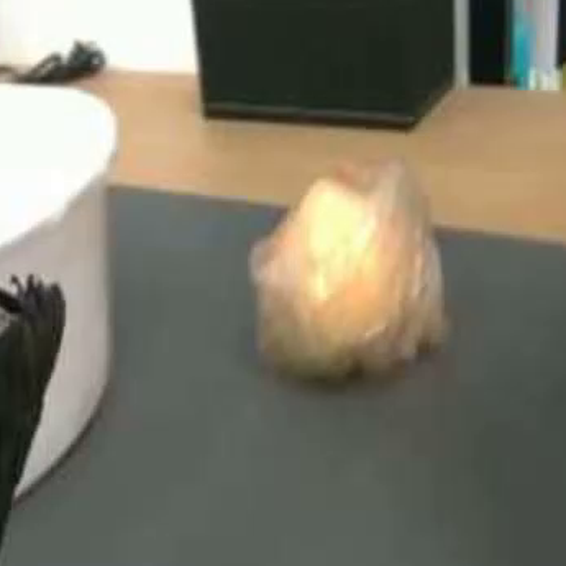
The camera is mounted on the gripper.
Measured point to point, the beige plastic-wrapped ball located at [345, 274] and the black tissue box located at [324, 45] are 341 mm apart.
The physical width of the beige plastic-wrapped ball comes out to 83 mm.
In this photo, of the black tissue box and the beige plastic-wrapped ball, the more distant one is the black tissue box.
